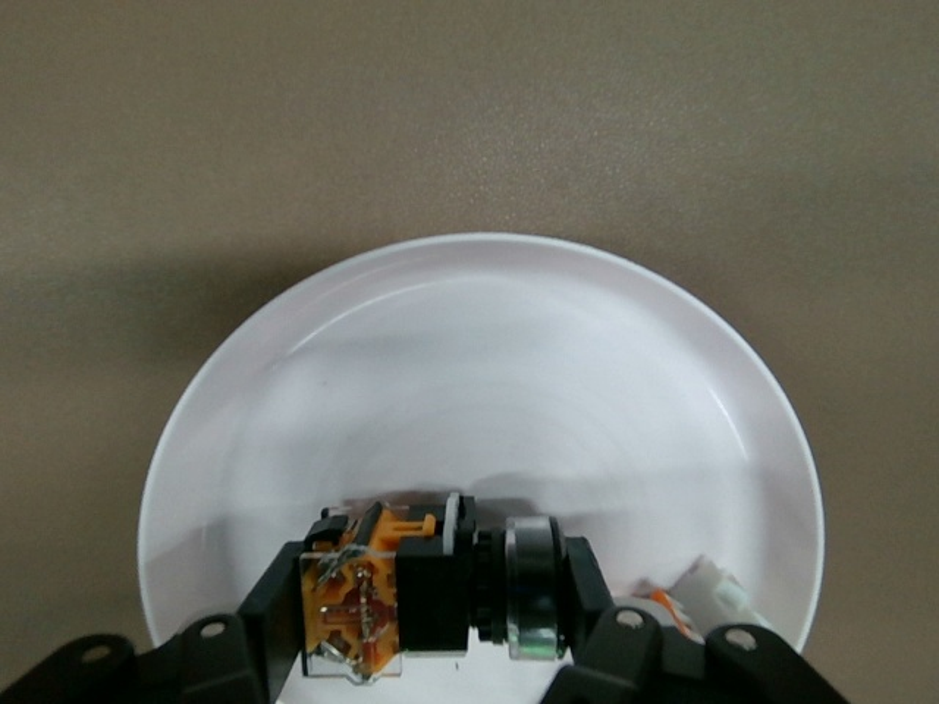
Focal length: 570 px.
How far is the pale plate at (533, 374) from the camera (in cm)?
14.4
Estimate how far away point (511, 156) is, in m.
0.146
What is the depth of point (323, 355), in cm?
14.9
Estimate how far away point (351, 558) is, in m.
0.131
